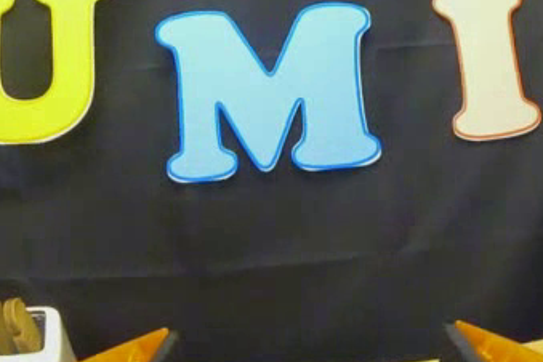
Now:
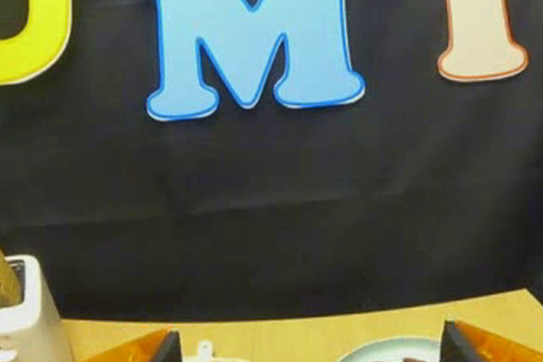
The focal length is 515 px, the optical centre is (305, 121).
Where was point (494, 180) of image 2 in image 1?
[510, 235]
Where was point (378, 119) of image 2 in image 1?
[395, 180]
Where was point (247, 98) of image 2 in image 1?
[265, 161]
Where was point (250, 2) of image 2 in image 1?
[268, 67]
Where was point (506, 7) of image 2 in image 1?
[518, 65]
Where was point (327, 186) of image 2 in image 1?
[345, 245]
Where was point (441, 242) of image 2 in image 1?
[459, 298]
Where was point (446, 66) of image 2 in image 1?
[460, 126]
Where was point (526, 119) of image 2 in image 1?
[541, 175]
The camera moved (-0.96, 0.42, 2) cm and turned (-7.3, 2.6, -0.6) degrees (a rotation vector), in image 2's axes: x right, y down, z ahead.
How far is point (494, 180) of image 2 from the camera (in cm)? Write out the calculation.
Same point in image 1: (510, 235)
Lens distortion: too large to triangulate
Depth by eye ≈ 84.1 cm
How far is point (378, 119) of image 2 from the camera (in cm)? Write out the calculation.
Same point in image 1: (395, 180)
Lens distortion: too large to triangulate
Depth by eye ≈ 81.9 cm
